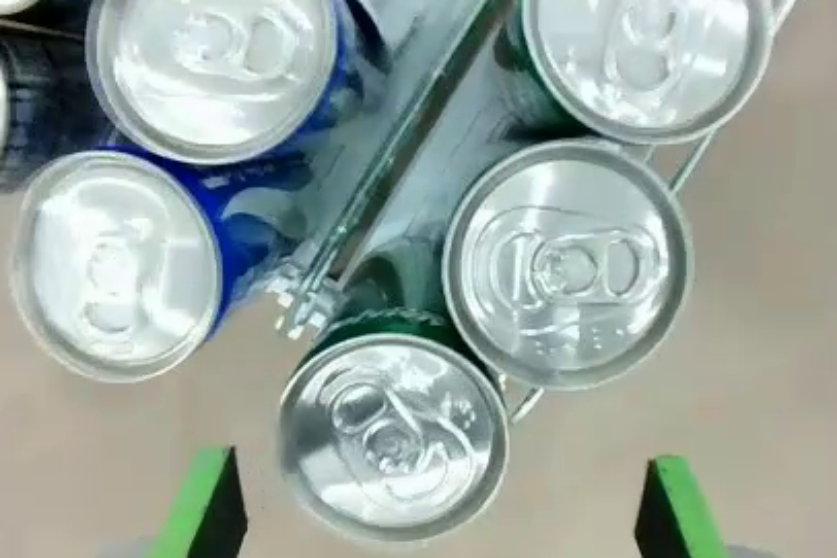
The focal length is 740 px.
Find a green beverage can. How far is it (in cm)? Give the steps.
Pixel: (394, 416)
Endpoints: (281, 443), (482, 362)
Size in pixels = √((482 - 281)² + (443 - 362)²) = 217 px
Actual size ≈ 4.8 cm
Depth = focal length · actual size / size in pixels = 740 · 4.8 / 217 = 16.4 cm
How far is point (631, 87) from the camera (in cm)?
14.4
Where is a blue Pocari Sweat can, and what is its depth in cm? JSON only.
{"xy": [137, 248], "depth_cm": 15.0}
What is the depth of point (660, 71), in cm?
14.3
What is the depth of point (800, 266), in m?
0.289
